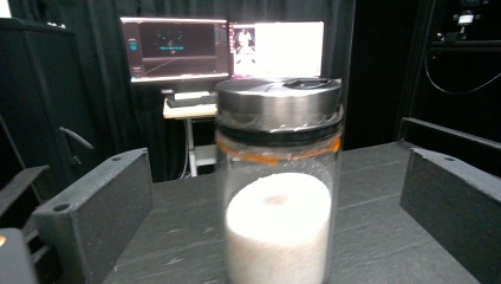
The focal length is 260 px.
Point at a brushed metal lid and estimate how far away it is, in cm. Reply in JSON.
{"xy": [264, 104], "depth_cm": 9.7}
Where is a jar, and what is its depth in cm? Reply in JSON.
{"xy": [279, 117], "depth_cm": 9.7}
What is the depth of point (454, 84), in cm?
109.4
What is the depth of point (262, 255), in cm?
12.1
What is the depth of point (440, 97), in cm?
115.3
